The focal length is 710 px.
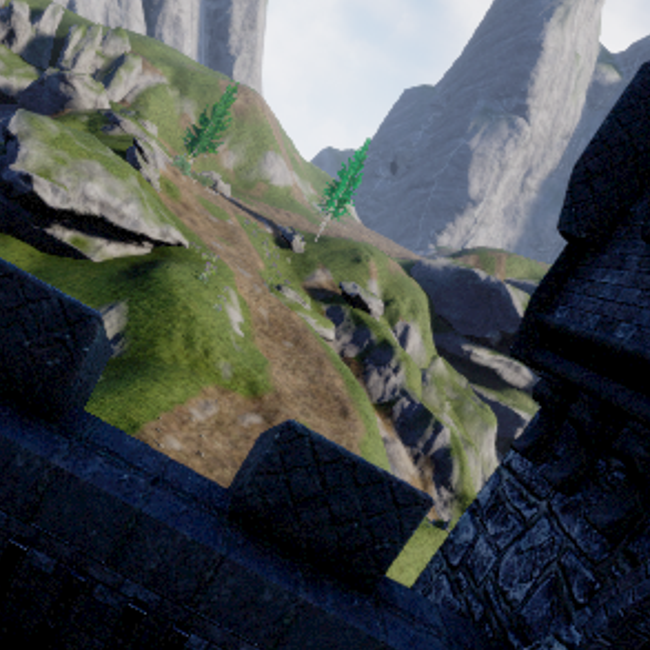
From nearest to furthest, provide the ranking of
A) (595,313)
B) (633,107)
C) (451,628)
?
1. (451,628)
2. (595,313)
3. (633,107)

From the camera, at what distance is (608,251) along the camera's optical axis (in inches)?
308

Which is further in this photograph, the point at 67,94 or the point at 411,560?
the point at 67,94

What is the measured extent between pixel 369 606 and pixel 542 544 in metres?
1.87

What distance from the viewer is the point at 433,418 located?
54549 millimetres

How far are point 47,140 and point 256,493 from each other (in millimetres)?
45574

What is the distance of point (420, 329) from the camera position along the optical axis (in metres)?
72.1

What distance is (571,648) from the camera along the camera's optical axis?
523cm

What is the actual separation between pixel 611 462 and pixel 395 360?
172 feet

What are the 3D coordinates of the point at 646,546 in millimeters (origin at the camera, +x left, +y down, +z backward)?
(-2284, 1629, -5358)

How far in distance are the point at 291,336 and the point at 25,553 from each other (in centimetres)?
4563

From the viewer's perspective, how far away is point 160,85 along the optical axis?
81.2 metres

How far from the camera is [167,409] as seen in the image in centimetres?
3358

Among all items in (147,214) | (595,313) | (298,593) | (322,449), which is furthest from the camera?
(147,214)

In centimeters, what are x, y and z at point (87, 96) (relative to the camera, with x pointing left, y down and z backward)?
(2199, -2061, -6649)

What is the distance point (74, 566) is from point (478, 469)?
205 ft

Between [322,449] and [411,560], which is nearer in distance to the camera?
[322,449]

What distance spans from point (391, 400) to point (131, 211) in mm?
23955

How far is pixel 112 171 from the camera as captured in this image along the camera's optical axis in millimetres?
47581

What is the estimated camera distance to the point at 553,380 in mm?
7518

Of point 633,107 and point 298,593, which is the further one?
point 633,107

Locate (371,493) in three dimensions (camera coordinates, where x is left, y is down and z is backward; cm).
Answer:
(-36, 136, -565)

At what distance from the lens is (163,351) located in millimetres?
38587
